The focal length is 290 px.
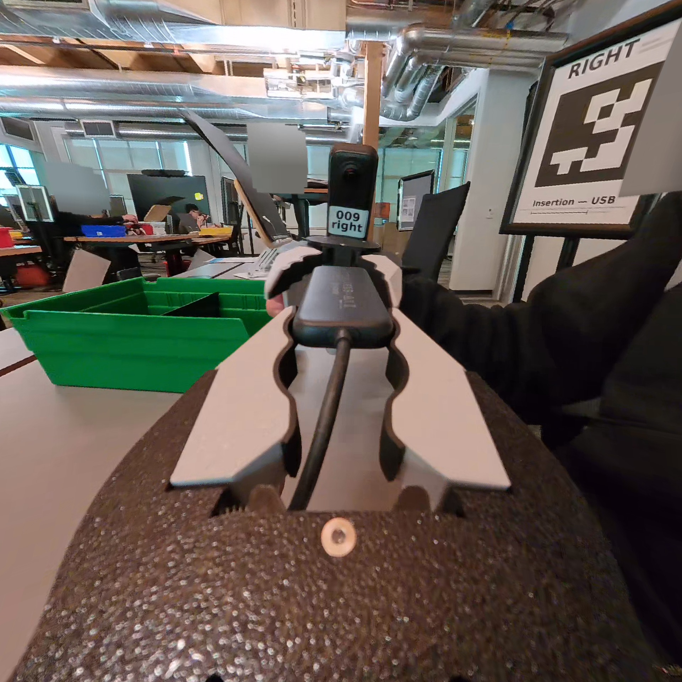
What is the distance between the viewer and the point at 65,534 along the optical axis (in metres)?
0.192

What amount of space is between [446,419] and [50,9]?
4.465 meters

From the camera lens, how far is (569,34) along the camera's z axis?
2.640m

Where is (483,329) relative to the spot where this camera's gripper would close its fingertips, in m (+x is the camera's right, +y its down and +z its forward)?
(0.164, 0.001, 0.176)

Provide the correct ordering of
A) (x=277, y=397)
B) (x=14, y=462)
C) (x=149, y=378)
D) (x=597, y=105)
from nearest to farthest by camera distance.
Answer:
(x=277, y=397)
(x=14, y=462)
(x=149, y=378)
(x=597, y=105)

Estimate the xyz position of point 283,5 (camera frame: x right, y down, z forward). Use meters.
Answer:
(-0.528, -3.102, 2.648)

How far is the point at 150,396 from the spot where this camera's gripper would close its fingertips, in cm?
30.9

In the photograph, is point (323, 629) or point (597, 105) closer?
point (323, 629)

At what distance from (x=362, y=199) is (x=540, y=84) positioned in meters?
0.576

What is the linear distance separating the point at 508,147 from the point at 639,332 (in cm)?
421.1

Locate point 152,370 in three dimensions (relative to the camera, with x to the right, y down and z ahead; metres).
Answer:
(-0.221, 0.035, 0.334)

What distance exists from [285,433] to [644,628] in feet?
0.925

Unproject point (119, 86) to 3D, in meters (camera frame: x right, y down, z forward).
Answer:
(-3.507, -4.023, 4.523)

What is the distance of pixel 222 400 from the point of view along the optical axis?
0.083m

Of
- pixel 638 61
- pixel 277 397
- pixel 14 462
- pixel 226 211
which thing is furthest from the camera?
pixel 226 211

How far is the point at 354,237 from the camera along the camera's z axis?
302mm

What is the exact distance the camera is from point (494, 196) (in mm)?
3556

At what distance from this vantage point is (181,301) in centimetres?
50.9

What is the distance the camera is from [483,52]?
275.2 centimetres

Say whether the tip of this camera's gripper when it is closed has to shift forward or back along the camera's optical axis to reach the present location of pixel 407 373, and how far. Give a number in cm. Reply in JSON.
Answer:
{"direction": "back", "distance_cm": 5.9}

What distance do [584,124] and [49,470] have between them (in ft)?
2.838

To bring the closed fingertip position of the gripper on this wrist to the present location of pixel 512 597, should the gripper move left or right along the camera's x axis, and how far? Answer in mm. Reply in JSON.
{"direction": "right", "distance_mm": 26}

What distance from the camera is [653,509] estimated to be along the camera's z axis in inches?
7.79

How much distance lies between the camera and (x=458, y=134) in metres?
4.965

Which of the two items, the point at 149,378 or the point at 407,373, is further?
the point at 149,378

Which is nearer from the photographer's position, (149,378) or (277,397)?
(277,397)

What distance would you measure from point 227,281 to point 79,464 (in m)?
0.325
